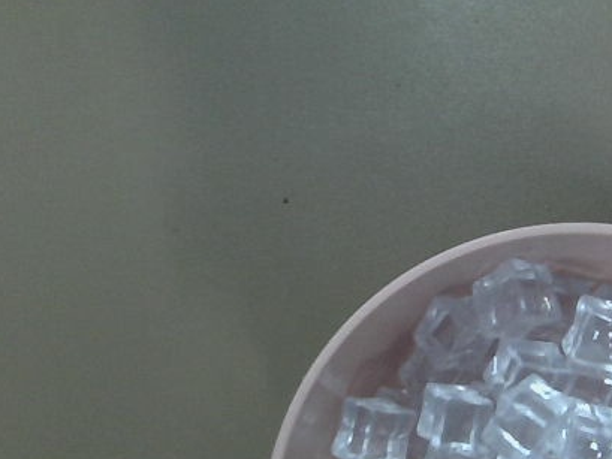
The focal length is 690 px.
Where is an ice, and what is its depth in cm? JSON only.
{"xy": [376, 426], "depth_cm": 25.6}
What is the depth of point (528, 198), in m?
0.314
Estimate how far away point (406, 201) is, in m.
0.319
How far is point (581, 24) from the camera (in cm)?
31.4
